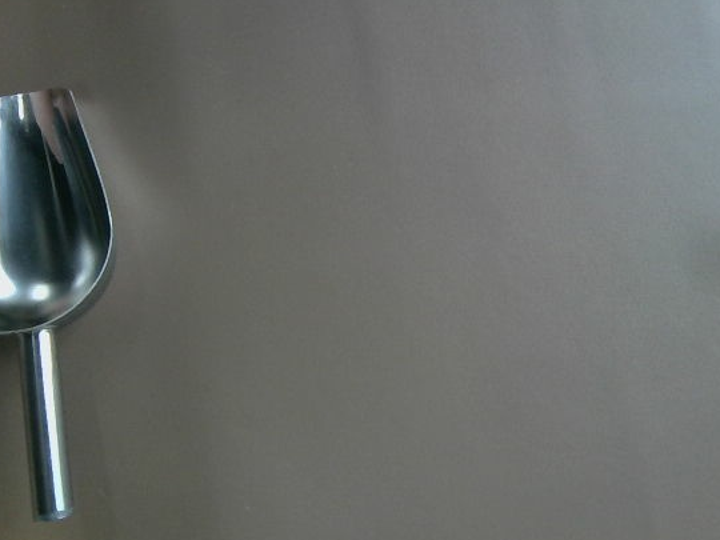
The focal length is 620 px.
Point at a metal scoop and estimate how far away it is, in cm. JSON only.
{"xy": [24, 227], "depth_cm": 35.3}
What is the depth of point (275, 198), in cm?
38.2
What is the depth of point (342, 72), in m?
0.391
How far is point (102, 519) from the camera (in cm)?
36.0
